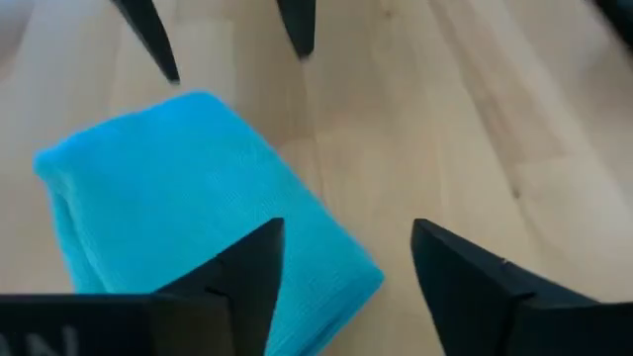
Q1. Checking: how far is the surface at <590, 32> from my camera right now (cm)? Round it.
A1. 19 centimeters

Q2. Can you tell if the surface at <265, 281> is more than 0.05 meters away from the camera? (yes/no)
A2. yes

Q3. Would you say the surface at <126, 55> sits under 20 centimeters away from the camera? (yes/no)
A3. no

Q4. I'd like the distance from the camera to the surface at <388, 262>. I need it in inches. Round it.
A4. 6 inches

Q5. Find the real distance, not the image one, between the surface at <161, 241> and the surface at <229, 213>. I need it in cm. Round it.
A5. 3 centimeters

